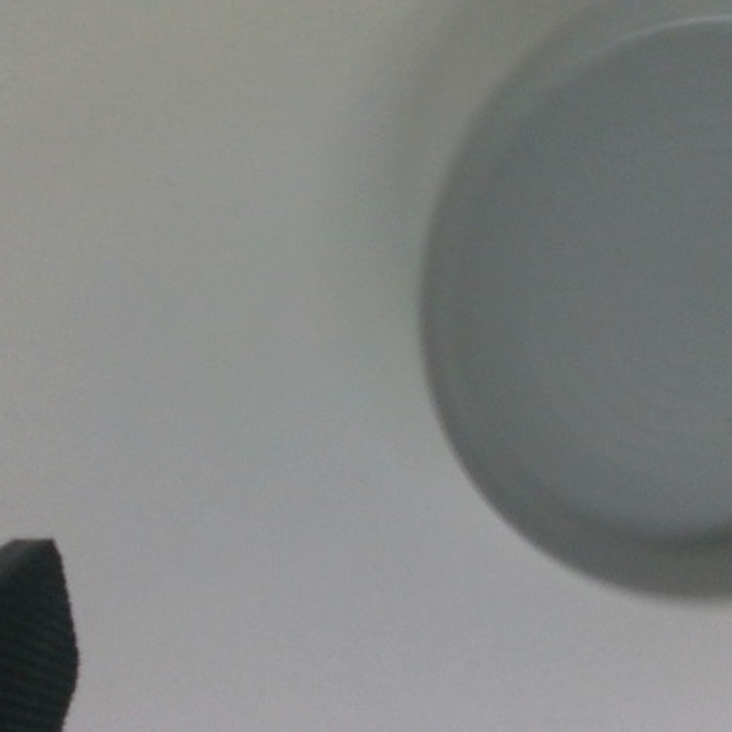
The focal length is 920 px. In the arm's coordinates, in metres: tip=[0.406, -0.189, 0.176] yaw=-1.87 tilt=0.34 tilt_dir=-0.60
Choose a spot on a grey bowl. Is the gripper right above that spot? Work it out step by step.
Grey bowl: at (710, 285)
Going straight down, the gripper lands at: (347, 431)
Gap right in the picture ≈ 0.118 m
Gap up in the picture ≈ 0.041 m
Picture right, in the arm's axes = (cos(yaw), sin(yaw)) = (cos(-1.87), sin(-1.87)) = (-0.295, -0.956)
Picture up, in the arm's axes = (-sin(yaw), cos(yaw)) = (0.956, -0.295)
Move = gap right * picture right + gap up * picture up = 0.118 * (-0.295, -0.956) + 0.041 * (0.956, -0.295) = (0.004, -0.125) m
Target = tip + move = (0.406, -0.189) + (0.004, -0.125) = (0.410, -0.314) m
Distance to move = sqrt(0.004^2 + (-0.125)^2) = 0.125 m
Lined up (within 0.02 m)? 0.125 >= 0.02, so no
